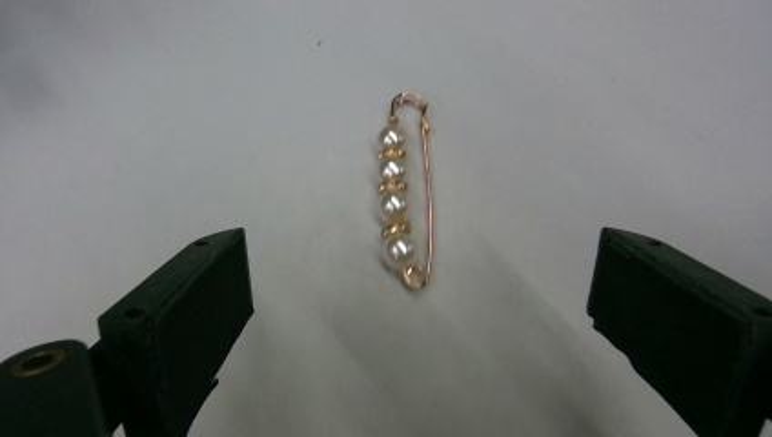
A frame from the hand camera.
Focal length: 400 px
Prompt: depth from camera for the gold pin at (392, 190)
Response: 13.4 cm.

Prompt: how wide is the gold pin at (392, 190), more than 3 cm? (yes/no)
Response: No.

